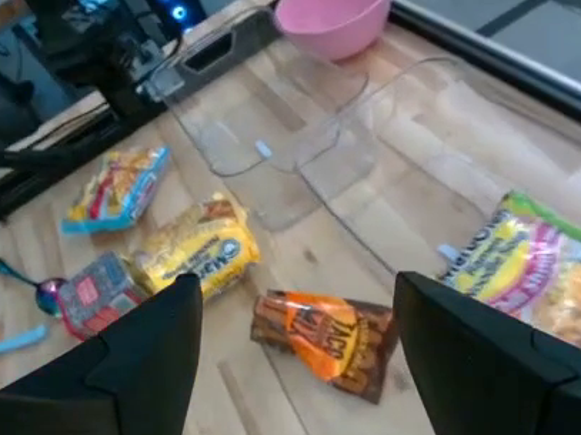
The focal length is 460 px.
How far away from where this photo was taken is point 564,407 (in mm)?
62

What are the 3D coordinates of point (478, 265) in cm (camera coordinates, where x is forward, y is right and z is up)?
(34.5, 13.6, -3.5)

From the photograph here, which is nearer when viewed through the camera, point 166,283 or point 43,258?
point 166,283

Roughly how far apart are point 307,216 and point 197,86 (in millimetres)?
332

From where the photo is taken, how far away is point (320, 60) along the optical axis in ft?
2.01

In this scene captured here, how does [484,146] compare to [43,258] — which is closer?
[484,146]

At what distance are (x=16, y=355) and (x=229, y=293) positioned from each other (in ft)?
0.86

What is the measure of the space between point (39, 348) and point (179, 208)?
22.1 centimetres

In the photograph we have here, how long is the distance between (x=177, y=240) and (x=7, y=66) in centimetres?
164.4

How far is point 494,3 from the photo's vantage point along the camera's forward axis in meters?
1.99

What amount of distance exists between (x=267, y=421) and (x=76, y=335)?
0.21 m

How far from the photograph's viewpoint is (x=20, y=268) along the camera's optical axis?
59.0 cm

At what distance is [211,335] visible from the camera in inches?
17.19

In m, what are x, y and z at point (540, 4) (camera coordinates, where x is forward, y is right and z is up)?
(1.882, 0.983, 0.839)

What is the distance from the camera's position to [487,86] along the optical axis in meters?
0.51

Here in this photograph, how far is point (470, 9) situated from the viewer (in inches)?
79.56

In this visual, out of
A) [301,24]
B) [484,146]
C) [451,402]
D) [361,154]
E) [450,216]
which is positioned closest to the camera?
[451,402]

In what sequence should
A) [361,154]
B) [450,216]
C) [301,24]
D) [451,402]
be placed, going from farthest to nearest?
[301,24]
[361,154]
[450,216]
[451,402]

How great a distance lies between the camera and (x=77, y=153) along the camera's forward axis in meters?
0.67

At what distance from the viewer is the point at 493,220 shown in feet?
1.20

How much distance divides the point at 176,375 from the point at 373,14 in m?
0.56

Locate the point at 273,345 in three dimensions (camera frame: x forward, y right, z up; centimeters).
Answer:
(40.8, -1.6, -11.3)
